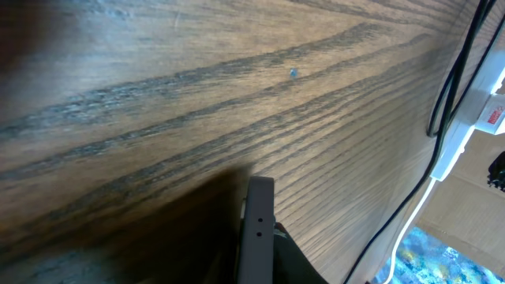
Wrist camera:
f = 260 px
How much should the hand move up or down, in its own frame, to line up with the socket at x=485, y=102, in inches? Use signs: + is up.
-1.3
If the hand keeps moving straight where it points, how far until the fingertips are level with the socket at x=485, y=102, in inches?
10.5
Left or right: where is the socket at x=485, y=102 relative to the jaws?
right
